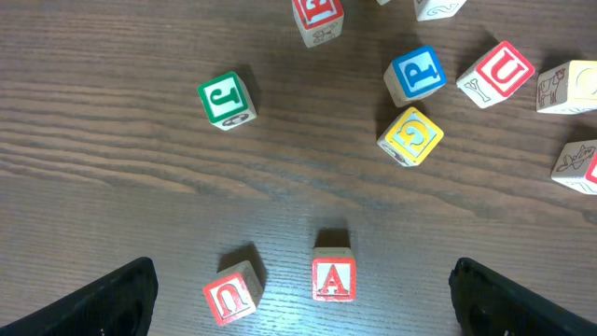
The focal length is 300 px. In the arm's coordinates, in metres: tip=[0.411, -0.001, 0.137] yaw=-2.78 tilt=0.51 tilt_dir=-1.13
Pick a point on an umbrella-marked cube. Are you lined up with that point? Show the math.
Umbrella-marked cube: at (566, 84)
Where the gripper would land: (306, 220)
Gap right in the picture ≈ 0.176 m
Gap up in the picture ≈ 0.098 m
Picture right, in the arm's axes = (cos(yaw), sin(yaw)) = (cos(-2.78), sin(-2.78)) = (-0.935, -0.354)
Picture up, in the arm's axes = (-sin(yaw), cos(yaw)) = (0.354, -0.935)
Move = gap right × picture right + gap up × picture up = 0.176 × (-0.935, -0.354) + 0.098 × (0.354, -0.935) = (-0.130, -0.154) m
New position = tip + move = (0.411, -0.001) + (-0.130, -0.154) = (0.281, -0.155) m
Length of the move = √((-0.130)² + (-0.154)²) = 0.202 m
Lined up (within 0.02 m)? 0.202 ≥ 0.02, so no
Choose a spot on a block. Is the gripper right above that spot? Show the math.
Block: at (411, 136)
Where the gripper would land: (306, 220)
Gap right in the picture ≈ 0.072 m
Gap up in the picture ≈ 0.063 m
Picture right, in the arm's axes = (cos(yaw), sin(yaw)) = (cos(-2.78), sin(-2.78)) = (-0.935, -0.354)
Picture up, in the arm's axes = (-sin(yaw), cos(yaw)) = (0.354, -0.935)
Move = gap right × picture right + gap up × picture up = 0.072 × (-0.935, -0.354) + 0.063 × (0.354, -0.935) = (-0.045, -0.084) m
New position = tip + move = (0.411, -0.001) + (-0.045, -0.084) = (0.366, -0.085) m
Length of the move = √((-0.045)² + (-0.084)²) = 0.095 m
Lined up (within 0.02 m)? 0.095 ≥ 0.02, so no
